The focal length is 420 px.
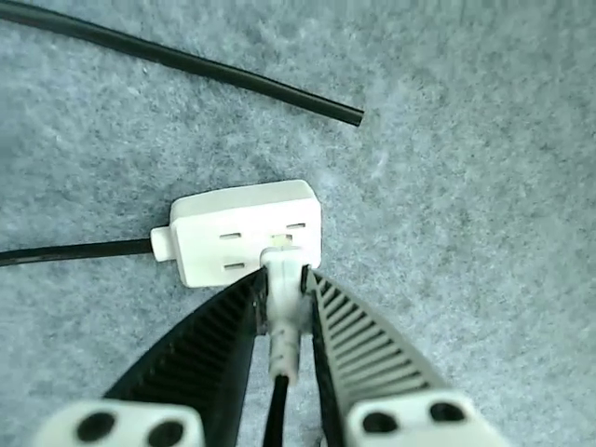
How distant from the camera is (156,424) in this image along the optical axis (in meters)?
0.072

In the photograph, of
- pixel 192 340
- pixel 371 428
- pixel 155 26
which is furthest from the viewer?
pixel 155 26

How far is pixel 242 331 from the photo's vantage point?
0.103 m

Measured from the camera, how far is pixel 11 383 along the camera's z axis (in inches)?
6.44

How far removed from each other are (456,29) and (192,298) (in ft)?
0.445

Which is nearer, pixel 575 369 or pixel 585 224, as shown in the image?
pixel 585 224

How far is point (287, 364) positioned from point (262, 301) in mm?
19

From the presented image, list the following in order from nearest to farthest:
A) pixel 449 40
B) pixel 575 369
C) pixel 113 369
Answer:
pixel 449 40 < pixel 113 369 < pixel 575 369

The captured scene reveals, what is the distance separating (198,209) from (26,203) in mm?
56

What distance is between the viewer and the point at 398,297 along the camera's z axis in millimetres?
188

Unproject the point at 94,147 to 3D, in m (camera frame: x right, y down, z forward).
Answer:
(-0.064, -0.024, 0.133)

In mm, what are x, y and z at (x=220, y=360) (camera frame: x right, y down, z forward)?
(-17, 30, 93)

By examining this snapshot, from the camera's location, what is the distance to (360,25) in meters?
0.134

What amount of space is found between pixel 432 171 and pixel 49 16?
0.134 meters

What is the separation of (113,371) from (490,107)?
0.179m

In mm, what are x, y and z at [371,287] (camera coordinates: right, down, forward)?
(32, 27, 182)

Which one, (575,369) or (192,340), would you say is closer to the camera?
(192,340)

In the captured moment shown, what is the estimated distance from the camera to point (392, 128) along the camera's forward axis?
152 millimetres

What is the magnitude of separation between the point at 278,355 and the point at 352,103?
8.6 cm

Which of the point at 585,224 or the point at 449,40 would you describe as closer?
the point at 449,40

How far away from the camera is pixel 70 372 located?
0.167 metres

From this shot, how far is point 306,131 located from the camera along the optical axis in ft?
0.477

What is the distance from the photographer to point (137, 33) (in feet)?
0.400
